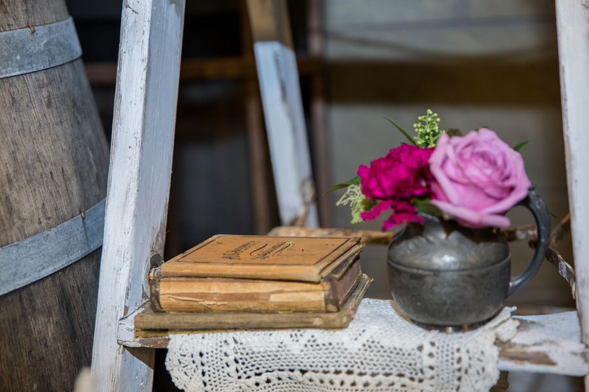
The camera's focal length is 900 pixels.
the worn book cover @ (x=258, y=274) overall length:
18 cm
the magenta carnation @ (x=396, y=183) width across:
7 cm
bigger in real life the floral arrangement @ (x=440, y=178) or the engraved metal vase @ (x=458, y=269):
the floral arrangement
